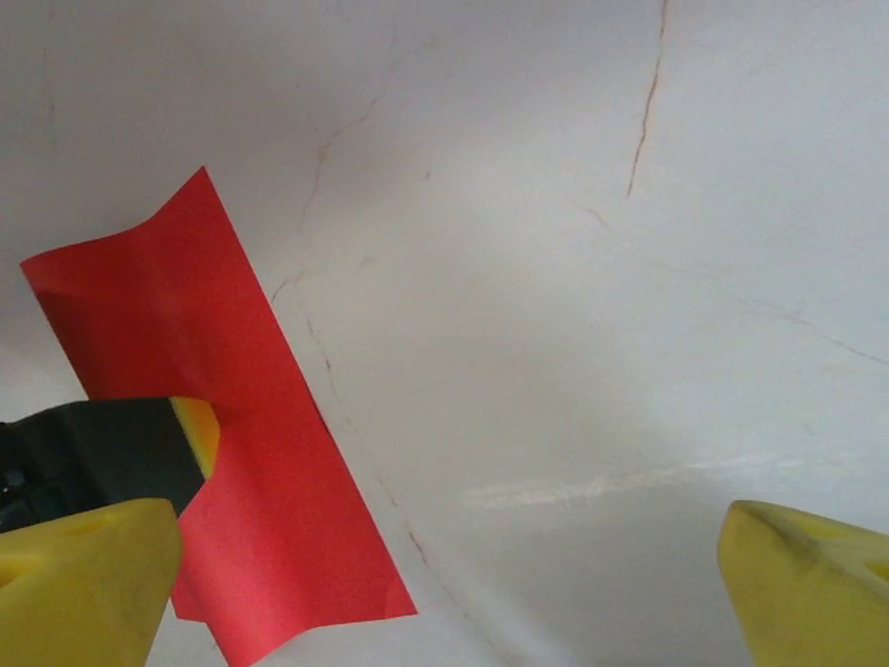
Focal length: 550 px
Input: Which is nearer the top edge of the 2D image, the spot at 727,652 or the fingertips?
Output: the fingertips
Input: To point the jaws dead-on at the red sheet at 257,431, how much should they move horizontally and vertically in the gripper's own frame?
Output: 8.2 centimetres to the left, 7.1 centimetres down
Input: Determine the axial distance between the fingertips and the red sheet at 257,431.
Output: 12.1 centimetres
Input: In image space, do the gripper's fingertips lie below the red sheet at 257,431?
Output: yes
